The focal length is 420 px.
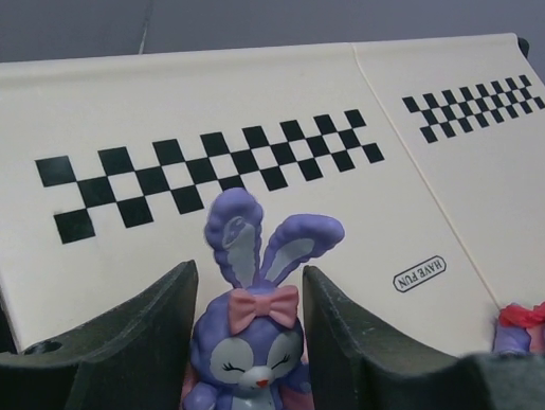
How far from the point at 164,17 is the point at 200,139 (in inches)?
21.87

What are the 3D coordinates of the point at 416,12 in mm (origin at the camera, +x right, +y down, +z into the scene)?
(178, -238, 521)

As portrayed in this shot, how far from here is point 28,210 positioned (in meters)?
0.153

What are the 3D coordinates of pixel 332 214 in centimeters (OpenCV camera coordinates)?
(3.2, 0.5, 22.0)

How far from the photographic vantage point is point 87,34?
21.44 inches

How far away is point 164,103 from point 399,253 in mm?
146

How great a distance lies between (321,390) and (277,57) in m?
0.198

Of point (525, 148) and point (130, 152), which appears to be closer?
point (130, 152)

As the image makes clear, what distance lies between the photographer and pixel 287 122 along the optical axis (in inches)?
9.11

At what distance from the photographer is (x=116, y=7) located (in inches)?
22.56

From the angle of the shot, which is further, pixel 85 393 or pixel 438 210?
pixel 438 210

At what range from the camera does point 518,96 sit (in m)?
0.367

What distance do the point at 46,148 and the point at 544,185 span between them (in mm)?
341

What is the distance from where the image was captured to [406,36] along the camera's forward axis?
54.6cm

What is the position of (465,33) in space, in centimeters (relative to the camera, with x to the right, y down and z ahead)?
(23.8, -21.1, 52.1)

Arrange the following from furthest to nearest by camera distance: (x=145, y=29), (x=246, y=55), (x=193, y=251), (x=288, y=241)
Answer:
(x=145, y=29) > (x=246, y=55) > (x=193, y=251) > (x=288, y=241)

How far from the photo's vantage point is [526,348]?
0.211 m

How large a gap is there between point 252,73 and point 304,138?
0.151 feet

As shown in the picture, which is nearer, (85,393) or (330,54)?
(85,393)

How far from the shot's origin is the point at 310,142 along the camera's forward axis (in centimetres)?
23.4

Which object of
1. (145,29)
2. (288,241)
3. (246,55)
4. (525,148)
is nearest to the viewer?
(288,241)

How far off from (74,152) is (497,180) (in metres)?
0.275

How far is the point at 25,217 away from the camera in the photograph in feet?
0.497
